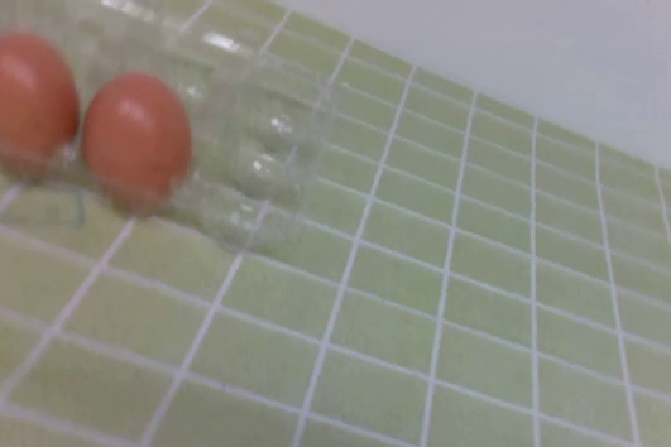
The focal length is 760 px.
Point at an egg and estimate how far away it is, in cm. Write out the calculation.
Pixel: (137, 133)
Opposite edges: (94, 174), (184, 111)
Size in the image = √((184 - 94)² + (174 - 111)²) = 110 px
Physical size ≈ 4.7 cm
Depth = focal length · physical size / size in the image = 760 · 4.7 / 110 = 32.5 cm
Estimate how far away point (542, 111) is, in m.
0.568
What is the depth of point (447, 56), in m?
0.555
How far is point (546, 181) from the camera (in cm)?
50.4
